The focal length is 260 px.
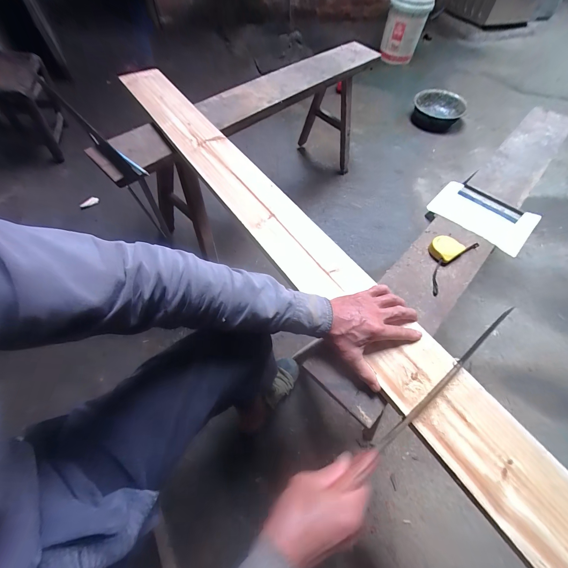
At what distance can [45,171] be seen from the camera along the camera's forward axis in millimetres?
1298

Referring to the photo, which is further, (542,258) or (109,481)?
(542,258)

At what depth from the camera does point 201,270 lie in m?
0.32

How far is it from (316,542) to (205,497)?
0.58m

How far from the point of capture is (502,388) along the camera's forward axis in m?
0.83

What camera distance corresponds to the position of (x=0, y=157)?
1241 millimetres

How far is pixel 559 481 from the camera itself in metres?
0.33

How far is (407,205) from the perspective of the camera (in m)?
1.29

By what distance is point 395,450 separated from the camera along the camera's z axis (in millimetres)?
753

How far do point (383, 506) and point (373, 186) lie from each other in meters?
1.32

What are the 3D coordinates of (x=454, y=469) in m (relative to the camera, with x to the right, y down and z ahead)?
(0.223, 0.243, 0.339)

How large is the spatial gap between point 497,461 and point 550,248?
1.28 m

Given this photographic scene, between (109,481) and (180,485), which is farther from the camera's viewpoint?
(180,485)

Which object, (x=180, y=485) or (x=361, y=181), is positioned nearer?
(x=180, y=485)

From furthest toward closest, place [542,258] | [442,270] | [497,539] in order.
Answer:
[542,258] → [497,539] → [442,270]

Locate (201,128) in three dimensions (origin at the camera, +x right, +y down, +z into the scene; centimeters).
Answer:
(-21.8, -41.2, 68.6)

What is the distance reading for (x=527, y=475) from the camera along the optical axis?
1.105 ft

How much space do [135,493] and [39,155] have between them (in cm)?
163.0

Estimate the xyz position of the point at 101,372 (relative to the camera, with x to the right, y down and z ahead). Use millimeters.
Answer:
(-589, 283, 831)

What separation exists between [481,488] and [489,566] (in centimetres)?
59.9

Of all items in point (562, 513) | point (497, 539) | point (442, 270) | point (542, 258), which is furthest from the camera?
point (542, 258)

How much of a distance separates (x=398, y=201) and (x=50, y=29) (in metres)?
2.38

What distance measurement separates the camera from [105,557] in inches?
11.68
